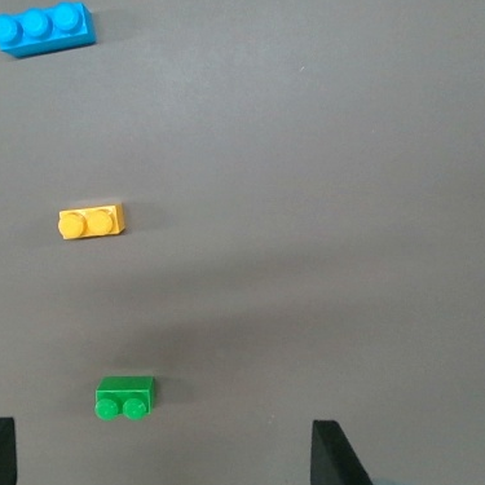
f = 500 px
1. If you start at the green two-stud brick at (124,398) and move toward the yellow block at (91,223) in the picture, do you go down or up?
up
2. Would the fingertips end up short of the green two-stud brick at (124,398) if the gripper moved forward exactly 30 centimeters? Return a boolean.
True
3. would the gripper's fingertips end up short of the yellow block at (91,223) after going 15 centimeters forward? Return a boolean.
True
4. Should the green two-stud brick at (124,398) be moved right in order to line up with the stationary gripper? Return a boolean.
True
5. Is the robot hand farther right than the yellow block at (91,223)? Return a boolean.
True
